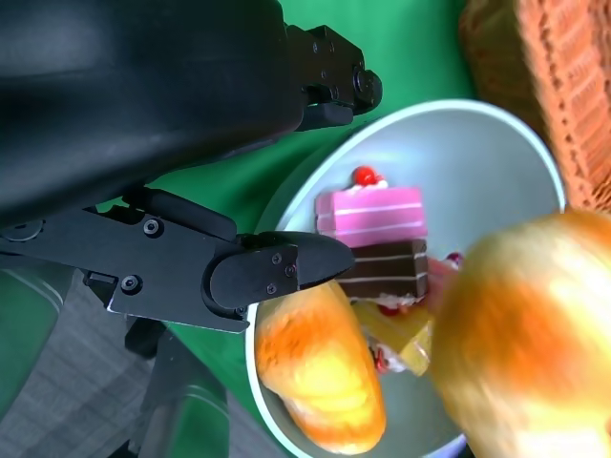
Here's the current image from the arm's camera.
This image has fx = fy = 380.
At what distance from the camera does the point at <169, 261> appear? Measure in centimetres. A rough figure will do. 11cm
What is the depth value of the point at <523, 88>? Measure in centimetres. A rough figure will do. 23cm
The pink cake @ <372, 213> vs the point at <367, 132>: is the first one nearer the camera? no
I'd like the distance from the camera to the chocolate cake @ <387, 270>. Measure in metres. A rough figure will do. 0.22m
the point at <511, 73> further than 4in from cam yes
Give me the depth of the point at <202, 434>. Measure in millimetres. 417mm
